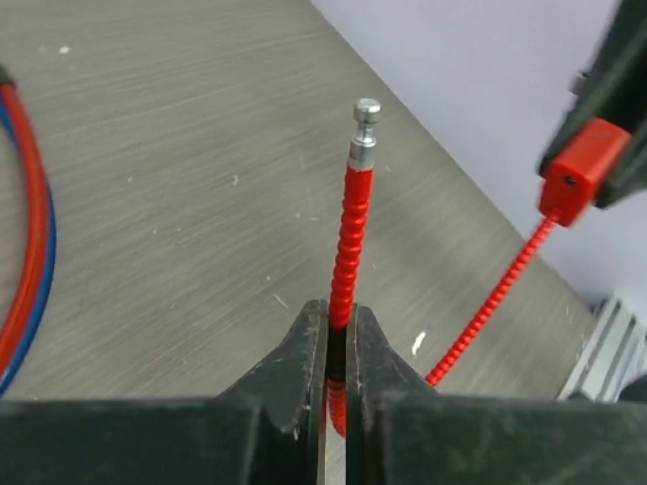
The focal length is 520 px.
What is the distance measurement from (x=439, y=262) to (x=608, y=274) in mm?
297

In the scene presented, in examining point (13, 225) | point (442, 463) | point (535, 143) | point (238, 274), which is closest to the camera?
point (442, 463)

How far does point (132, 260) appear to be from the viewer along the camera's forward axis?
429 millimetres

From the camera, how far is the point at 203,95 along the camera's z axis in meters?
0.571

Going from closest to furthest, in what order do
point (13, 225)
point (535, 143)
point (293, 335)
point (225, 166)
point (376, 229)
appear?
point (293, 335) → point (13, 225) → point (225, 166) → point (376, 229) → point (535, 143)

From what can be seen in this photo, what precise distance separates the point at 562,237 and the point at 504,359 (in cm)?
26.9

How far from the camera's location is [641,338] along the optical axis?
702 millimetres

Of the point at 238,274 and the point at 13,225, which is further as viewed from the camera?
the point at 238,274

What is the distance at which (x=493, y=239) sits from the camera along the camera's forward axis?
0.669 m

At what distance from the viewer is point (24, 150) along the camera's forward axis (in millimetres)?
418

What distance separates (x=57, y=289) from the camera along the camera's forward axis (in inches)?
15.34

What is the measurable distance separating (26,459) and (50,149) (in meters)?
0.481

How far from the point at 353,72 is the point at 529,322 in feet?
1.349

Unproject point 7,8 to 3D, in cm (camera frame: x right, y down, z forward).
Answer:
(-30.9, -22.9, 51.4)

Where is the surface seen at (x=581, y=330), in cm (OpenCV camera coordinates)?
(33.5, 11.4, 65.2)

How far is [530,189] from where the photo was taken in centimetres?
72.5

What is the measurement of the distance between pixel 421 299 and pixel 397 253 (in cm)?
5.9

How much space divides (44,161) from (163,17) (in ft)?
0.855

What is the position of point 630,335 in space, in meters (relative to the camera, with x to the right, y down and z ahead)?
(0.427, 0.130, 0.694)

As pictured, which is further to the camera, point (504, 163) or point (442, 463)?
point (504, 163)

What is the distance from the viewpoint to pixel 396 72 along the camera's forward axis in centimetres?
78.3

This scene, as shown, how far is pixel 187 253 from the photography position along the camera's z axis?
45.7 cm

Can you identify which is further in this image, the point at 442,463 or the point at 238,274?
the point at 238,274
